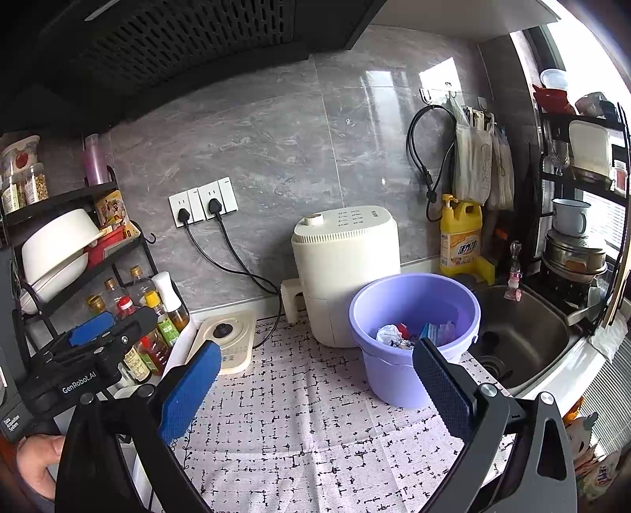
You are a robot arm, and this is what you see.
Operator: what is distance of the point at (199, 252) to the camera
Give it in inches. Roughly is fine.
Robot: 24
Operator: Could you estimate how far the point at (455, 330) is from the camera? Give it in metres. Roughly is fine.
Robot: 0.35
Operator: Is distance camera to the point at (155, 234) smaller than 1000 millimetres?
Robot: yes
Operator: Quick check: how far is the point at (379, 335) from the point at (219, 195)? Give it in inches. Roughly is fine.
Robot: 19
